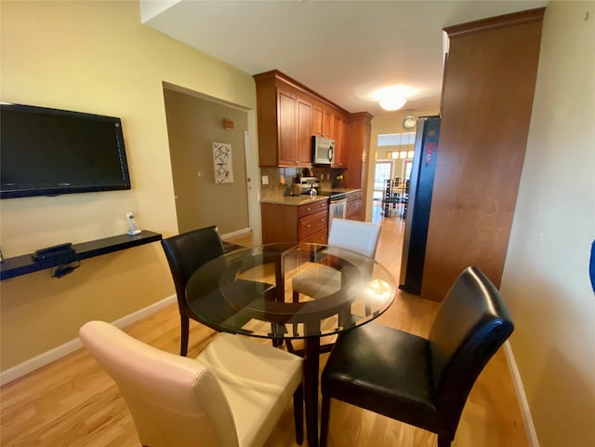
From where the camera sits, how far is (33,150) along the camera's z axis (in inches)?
58.0

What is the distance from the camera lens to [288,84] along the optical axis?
3025 mm

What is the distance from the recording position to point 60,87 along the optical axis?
1560 millimetres

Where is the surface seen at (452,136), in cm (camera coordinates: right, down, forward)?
(131, -74, 209)

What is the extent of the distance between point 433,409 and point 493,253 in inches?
68.8

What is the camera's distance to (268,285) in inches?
65.0

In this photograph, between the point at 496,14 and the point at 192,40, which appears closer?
the point at 496,14

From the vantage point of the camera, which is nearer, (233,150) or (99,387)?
(99,387)

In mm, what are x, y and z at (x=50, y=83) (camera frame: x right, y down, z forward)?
(-1524, -864, 1521)

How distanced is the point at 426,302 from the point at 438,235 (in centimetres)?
68

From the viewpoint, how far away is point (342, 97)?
382 cm

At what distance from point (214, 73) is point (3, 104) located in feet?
5.28

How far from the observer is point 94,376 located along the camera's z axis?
158 cm

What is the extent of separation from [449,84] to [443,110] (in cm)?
20

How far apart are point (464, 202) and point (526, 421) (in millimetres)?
1504

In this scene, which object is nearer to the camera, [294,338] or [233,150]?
[294,338]

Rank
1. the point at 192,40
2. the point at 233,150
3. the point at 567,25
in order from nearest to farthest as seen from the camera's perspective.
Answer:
the point at 567,25
the point at 192,40
the point at 233,150

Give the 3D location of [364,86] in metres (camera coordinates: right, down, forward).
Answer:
(0.89, -1.80, 3.24)

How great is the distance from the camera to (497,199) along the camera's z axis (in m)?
2.01

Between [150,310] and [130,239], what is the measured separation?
2.49ft

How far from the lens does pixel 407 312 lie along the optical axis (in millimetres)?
2258

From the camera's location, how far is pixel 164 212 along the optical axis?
2.23 m

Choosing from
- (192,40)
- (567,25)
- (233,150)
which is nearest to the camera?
(567,25)
